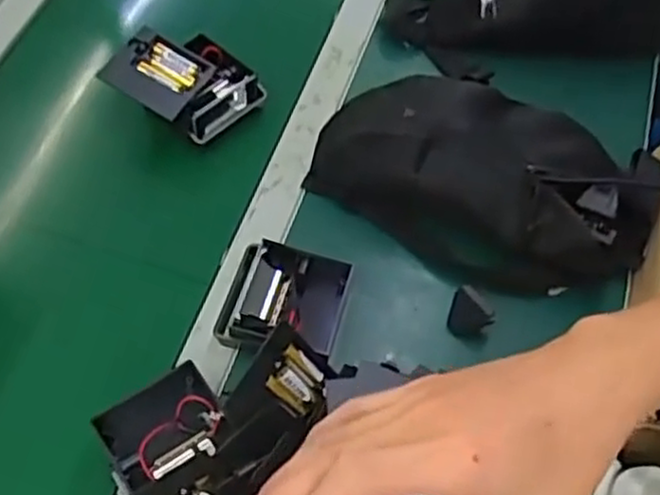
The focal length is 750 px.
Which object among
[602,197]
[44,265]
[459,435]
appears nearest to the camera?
[459,435]

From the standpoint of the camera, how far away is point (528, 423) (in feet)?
0.96

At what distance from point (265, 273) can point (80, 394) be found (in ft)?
1.19

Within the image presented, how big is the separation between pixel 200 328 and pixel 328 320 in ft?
0.35

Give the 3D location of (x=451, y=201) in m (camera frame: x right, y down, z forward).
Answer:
(0.102, -0.039, 0.632)

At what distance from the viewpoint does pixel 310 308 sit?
635 millimetres

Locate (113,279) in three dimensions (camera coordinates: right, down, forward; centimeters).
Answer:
(-24.3, 3.6, 83.7)

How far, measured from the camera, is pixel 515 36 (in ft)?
2.58

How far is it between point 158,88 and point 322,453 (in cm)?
47.9

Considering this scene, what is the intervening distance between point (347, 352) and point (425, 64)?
0.33 metres

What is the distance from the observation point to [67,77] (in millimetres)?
1004

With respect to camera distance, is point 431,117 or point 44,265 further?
point 44,265

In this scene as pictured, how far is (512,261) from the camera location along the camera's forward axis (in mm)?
641

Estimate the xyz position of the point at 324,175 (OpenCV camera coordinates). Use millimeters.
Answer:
(-5, -65, 681)

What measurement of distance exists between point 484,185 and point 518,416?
1.162 ft

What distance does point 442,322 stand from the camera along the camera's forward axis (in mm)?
634

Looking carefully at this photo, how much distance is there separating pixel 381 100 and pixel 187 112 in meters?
0.18

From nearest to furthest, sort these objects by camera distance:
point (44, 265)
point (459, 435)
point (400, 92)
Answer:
point (459, 435)
point (400, 92)
point (44, 265)

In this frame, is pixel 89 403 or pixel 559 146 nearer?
pixel 559 146

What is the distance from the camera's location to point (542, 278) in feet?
2.11

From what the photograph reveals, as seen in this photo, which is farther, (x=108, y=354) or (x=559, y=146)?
(x=108, y=354)

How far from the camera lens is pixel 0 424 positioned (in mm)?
827

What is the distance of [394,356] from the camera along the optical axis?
60.8 cm
